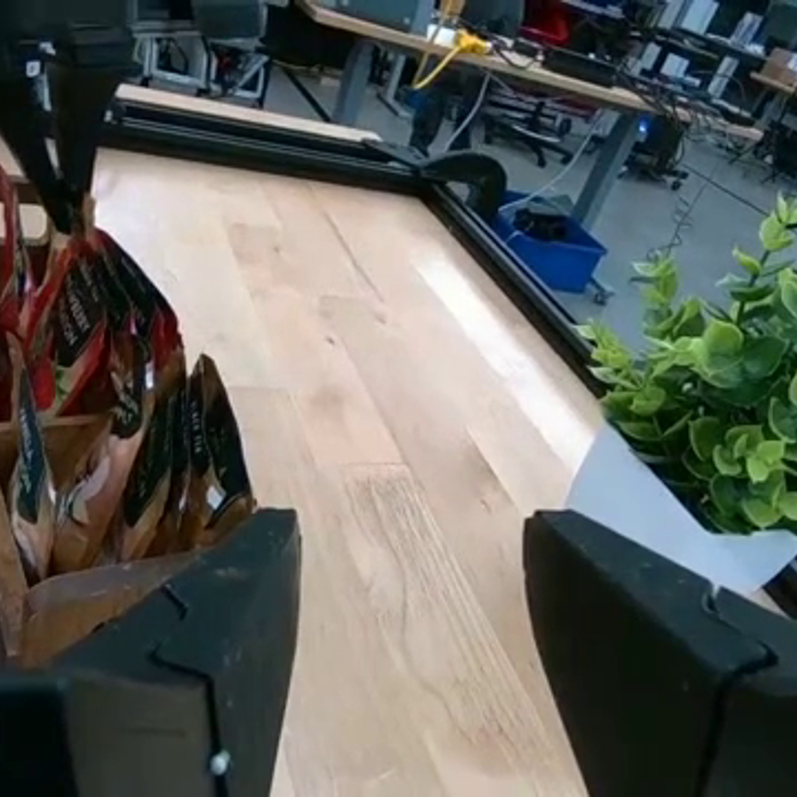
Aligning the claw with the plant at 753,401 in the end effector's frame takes 12.4 cm to the right and 2.6 cm down.
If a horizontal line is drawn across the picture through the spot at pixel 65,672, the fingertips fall above it.
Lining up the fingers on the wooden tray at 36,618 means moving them 8.2 cm to the left and 5.0 cm down.
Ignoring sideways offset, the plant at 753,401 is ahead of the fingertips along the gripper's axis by 12.1 cm.
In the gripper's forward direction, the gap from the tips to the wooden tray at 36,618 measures 4.1 cm.
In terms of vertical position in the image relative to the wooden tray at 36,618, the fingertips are further up.
